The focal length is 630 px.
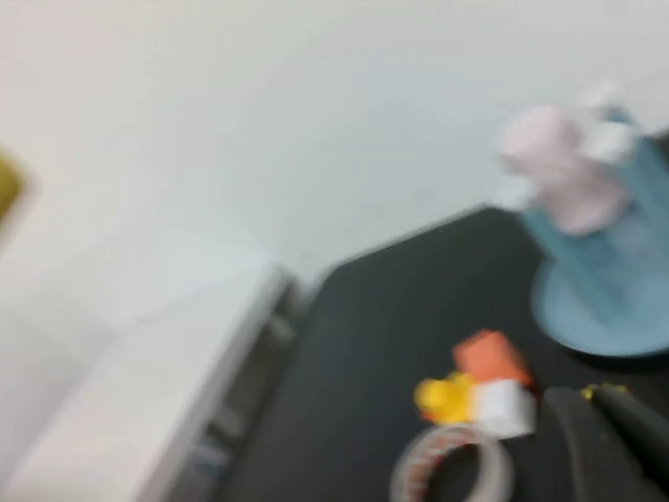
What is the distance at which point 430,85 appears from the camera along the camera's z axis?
0.720 m

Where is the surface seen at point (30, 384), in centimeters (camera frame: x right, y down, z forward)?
(-66.1, 28.3, 142.7)

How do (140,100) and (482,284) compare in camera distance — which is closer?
(482,284)

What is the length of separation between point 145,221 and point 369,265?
450 millimetres

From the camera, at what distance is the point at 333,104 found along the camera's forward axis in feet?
2.581

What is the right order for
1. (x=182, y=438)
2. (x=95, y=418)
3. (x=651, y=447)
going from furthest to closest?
(x=95, y=418), (x=182, y=438), (x=651, y=447)

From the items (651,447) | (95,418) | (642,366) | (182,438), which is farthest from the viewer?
(95,418)

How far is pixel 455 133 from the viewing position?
0.752 m

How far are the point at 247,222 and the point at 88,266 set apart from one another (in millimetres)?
470

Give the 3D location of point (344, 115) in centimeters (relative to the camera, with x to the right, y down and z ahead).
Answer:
(2.3, -18.0, 79.4)

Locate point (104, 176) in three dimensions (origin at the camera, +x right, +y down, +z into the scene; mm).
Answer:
(-373, -138, 1068)

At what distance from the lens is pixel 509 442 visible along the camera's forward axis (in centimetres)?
48.7

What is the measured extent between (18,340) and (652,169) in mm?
1383

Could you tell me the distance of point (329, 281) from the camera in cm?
93.6

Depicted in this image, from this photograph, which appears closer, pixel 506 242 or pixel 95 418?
pixel 506 242

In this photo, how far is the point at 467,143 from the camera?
757 mm

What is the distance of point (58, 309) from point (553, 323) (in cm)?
127.6

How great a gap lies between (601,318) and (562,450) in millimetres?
434

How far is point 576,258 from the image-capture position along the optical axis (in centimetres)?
45.9

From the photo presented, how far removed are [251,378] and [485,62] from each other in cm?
54.5

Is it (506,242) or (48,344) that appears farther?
(48,344)

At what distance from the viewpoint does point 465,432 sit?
50.5cm

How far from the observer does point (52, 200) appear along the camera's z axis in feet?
3.865
